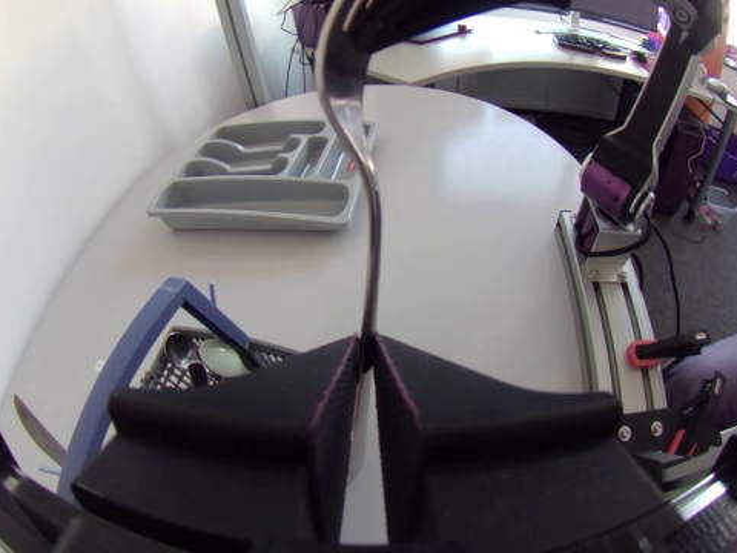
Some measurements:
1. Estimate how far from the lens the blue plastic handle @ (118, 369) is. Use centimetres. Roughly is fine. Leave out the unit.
14
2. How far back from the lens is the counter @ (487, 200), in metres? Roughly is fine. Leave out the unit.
0.49
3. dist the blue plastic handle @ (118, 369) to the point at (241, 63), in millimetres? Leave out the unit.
890
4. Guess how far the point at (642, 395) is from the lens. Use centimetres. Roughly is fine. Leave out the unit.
25
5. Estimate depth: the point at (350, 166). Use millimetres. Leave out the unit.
578
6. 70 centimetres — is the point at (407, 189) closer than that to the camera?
Yes
